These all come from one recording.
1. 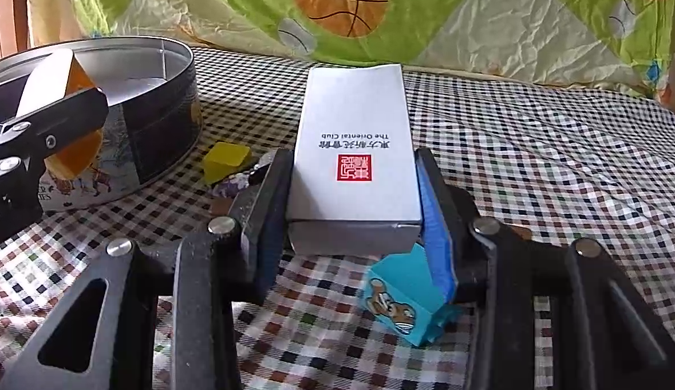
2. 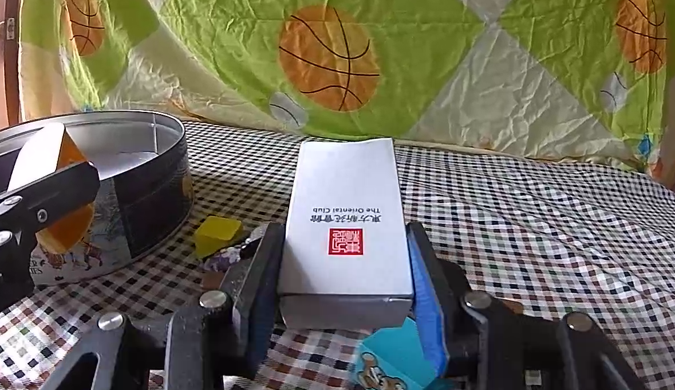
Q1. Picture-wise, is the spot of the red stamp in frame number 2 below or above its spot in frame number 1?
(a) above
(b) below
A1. (b)

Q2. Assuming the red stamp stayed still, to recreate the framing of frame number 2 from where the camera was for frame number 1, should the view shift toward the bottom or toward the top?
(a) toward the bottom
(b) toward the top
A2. (b)

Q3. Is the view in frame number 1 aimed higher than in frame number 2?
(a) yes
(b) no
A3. (b)

